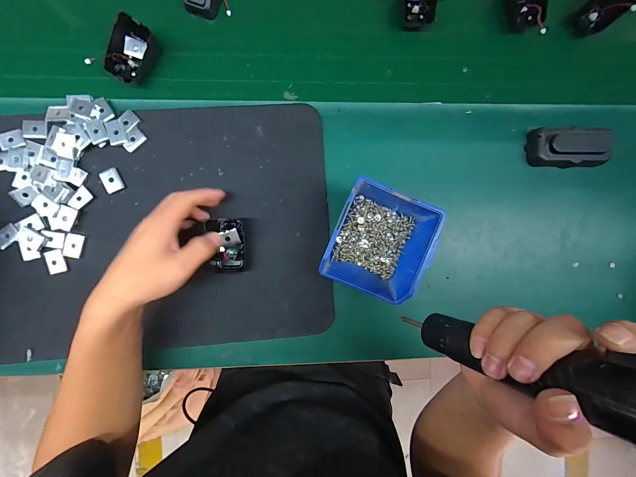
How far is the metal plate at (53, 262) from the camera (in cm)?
33.4
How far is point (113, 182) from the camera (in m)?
0.336
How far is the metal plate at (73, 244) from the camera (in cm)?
33.3
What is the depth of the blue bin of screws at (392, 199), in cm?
33.4
